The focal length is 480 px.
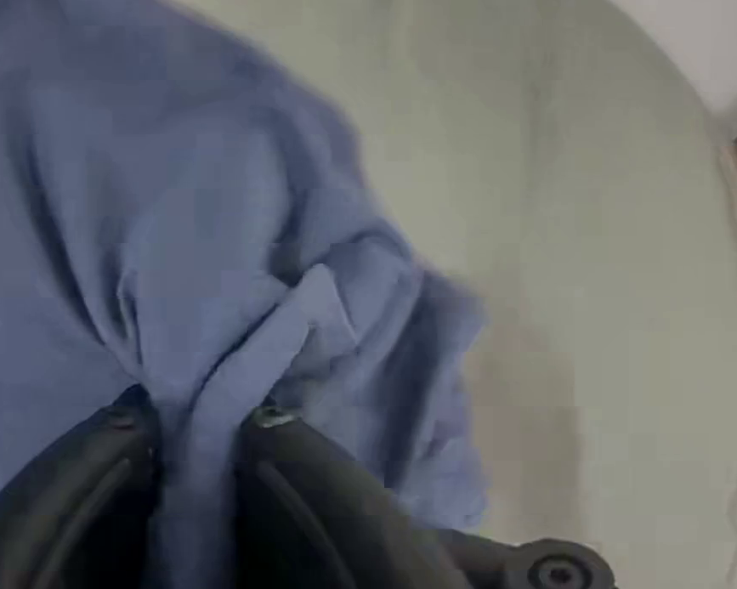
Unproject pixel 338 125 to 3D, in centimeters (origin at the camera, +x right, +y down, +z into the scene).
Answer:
(-1.4, -9.1, 25.5)

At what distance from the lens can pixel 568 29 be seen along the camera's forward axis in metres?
0.57

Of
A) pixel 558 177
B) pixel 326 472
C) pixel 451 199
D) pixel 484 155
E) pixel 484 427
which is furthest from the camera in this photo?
pixel 558 177

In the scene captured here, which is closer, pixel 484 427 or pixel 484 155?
pixel 484 427

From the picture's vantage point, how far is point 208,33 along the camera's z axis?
212 millimetres

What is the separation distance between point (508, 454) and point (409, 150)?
0.598 feet

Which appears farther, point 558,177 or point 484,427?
point 558,177

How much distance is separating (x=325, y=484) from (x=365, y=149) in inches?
8.65

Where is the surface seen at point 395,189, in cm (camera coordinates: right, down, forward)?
(1.6, -5.7, 27.0)

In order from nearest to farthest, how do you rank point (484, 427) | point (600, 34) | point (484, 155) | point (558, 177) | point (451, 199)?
point (484, 427) → point (451, 199) → point (484, 155) → point (558, 177) → point (600, 34)

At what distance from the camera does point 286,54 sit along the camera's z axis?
0.26m

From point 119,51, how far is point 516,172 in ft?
0.92

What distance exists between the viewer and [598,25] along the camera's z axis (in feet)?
2.21

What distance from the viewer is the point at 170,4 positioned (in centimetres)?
21.0

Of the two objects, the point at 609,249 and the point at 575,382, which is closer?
the point at 575,382

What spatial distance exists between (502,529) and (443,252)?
0.15m

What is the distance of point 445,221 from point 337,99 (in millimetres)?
95

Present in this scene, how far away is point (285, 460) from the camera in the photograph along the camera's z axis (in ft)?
0.28

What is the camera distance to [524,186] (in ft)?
1.13

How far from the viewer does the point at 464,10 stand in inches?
16.33

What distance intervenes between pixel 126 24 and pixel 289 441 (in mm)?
210

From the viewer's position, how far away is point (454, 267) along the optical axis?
27.5cm

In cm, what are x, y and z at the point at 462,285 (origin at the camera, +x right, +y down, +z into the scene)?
(5.3, -0.4, 27.5)
